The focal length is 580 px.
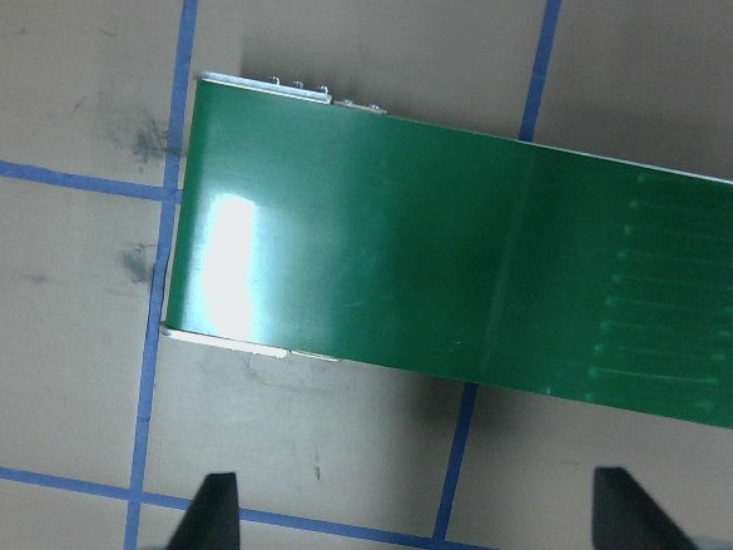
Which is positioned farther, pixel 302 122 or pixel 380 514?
pixel 380 514

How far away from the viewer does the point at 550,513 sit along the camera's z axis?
452 millimetres

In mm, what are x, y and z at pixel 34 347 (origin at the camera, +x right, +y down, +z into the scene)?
(-249, 55, 435)

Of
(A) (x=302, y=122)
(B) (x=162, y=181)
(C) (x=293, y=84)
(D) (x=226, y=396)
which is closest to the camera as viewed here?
(A) (x=302, y=122)

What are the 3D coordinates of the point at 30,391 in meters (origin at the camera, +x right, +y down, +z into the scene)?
(-0.255, 0.089, 0.441)

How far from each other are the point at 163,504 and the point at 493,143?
14.40 inches

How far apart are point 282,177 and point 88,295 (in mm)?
191

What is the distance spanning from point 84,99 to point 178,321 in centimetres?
17.7

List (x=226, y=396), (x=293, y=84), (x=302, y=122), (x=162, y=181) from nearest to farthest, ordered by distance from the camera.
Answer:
(x=302, y=122)
(x=293, y=84)
(x=162, y=181)
(x=226, y=396)

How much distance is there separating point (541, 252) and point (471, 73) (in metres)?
0.14

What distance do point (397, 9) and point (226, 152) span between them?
158 millimetres

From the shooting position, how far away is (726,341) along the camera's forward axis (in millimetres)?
360

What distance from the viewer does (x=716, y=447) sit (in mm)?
441

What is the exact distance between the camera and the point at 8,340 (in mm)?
435

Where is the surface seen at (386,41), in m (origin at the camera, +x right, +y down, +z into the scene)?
(0.014, -0.159, 0.395)

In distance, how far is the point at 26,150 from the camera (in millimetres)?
411

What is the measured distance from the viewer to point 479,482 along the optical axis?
44.8 centimetres

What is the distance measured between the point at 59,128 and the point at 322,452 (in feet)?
1.00

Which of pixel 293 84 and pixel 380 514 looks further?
pixel 380 514

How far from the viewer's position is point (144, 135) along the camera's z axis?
408 mm

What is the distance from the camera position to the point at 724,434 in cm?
43.9

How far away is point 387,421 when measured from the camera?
0.44 meters
